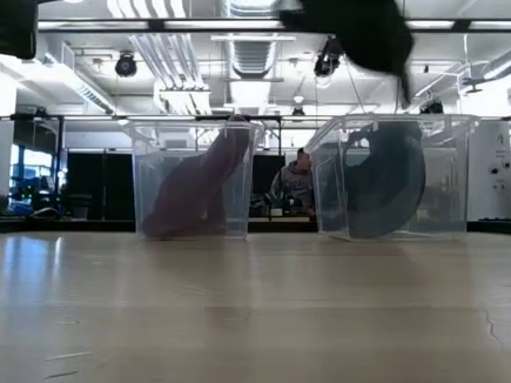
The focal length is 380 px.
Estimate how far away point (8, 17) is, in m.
0.296
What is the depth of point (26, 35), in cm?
31.7
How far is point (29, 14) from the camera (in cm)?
30.4
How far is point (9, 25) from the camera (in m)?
0.304
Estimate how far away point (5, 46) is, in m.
0.326
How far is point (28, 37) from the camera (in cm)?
31.9
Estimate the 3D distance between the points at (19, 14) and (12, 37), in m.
0.029
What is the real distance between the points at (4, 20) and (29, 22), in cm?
1.9
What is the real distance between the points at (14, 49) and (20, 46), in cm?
0.8
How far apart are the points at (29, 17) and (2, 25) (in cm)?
2.2
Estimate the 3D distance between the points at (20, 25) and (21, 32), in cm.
0.9
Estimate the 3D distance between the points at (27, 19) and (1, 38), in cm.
3.6
